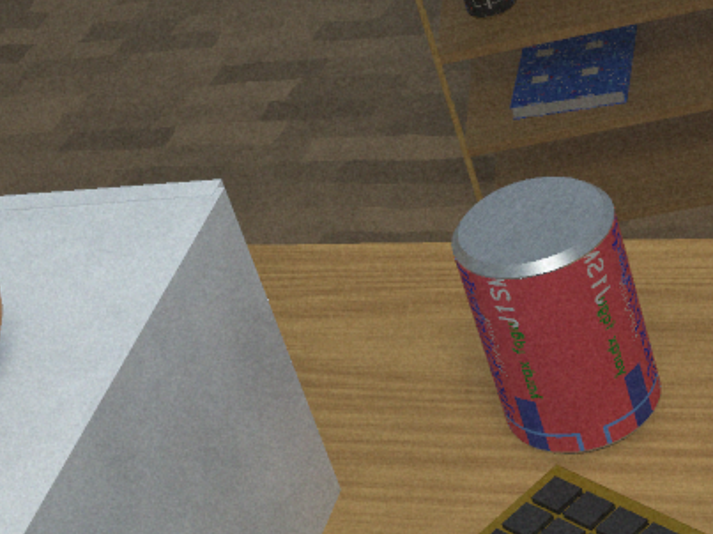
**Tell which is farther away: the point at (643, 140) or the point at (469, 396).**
the point at (643, 140)

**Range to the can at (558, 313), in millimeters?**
approximately 884 millimetres

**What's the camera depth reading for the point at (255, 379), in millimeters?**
approximately 884 millimetres

